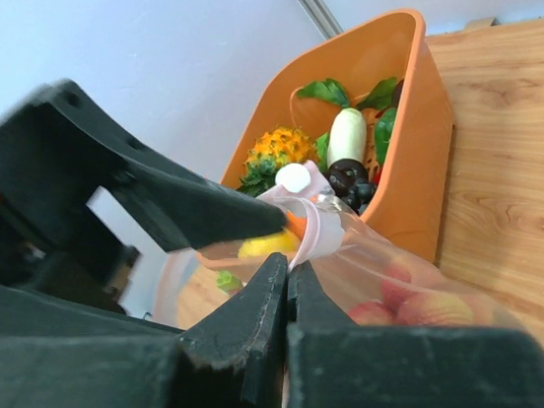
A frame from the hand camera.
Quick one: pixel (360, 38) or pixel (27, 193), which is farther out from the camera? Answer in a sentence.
Of pixel (27, 193) and pixel (360, 38), the one sitting further away is pixel (360, 38).
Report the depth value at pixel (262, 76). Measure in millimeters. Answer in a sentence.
The estimated depth of pixel (262, 76) from the camera is 902 millimetres.
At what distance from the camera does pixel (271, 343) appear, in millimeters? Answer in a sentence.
Pixel (271, 343) sits 80 millimetres from the camera.
